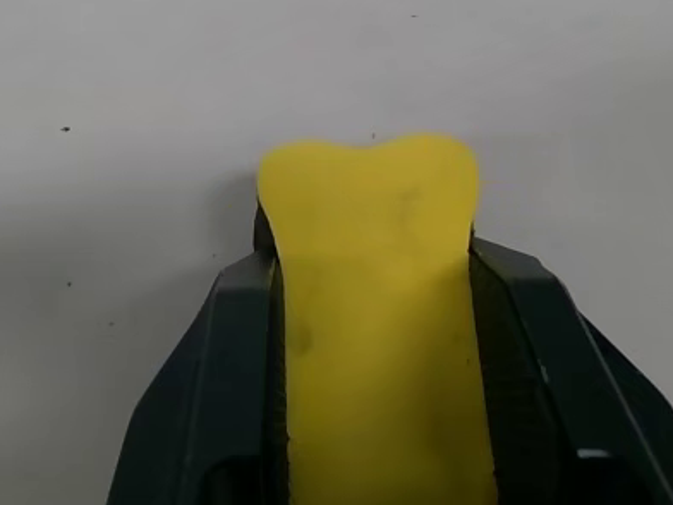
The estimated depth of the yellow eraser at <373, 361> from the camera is 8.7 cm.
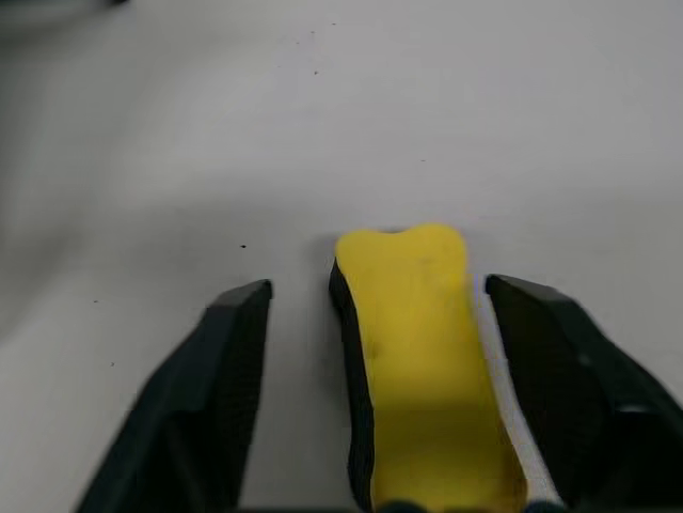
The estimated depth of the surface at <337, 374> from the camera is 11.8 cm.
